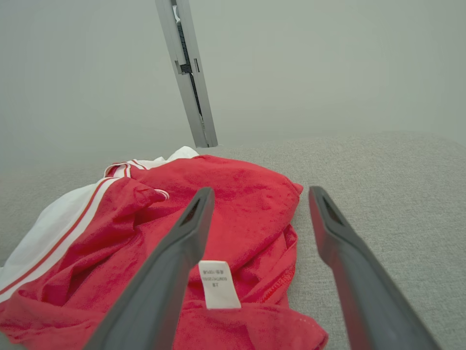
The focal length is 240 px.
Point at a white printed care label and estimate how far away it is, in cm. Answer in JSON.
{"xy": [220, 297], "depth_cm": 15.5}
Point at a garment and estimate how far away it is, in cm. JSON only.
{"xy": [95, 235], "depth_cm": 22.2}
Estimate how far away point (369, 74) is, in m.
0.638
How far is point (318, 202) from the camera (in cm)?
9.6
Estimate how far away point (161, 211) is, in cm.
25.0
